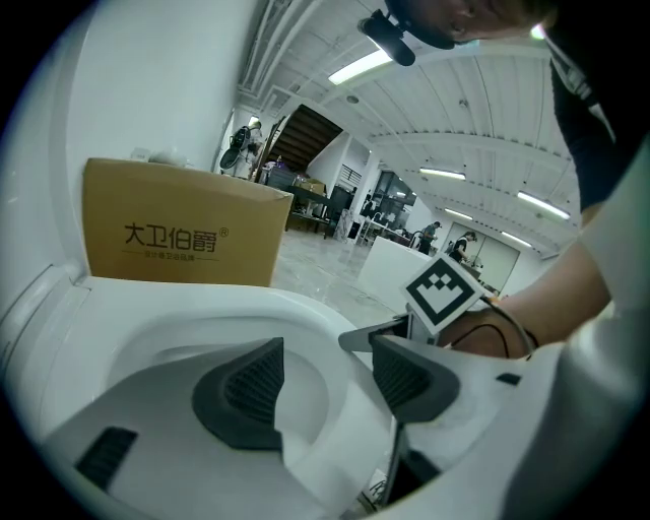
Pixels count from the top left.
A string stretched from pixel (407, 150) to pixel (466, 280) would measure 445 centimetres.
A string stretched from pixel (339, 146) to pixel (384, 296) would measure 383 centimetres.
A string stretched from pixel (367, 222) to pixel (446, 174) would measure 247 centimetres.
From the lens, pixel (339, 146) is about 340 centimetres away.
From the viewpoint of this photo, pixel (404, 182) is 456 centimetres away.
